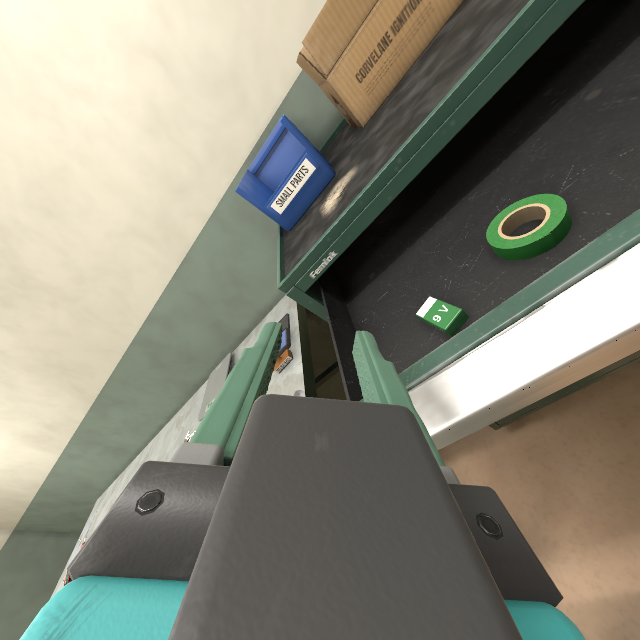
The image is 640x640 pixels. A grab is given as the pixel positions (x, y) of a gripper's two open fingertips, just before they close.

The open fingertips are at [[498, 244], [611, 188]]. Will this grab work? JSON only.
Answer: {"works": false, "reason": "finger_hits_object"}

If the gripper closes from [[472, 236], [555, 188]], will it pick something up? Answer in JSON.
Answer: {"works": false, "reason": "slips"}

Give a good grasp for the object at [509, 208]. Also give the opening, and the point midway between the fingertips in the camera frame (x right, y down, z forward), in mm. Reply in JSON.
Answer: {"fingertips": [[481, 253], [585, 204]], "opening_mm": 84, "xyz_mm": [205, -87, 250]}

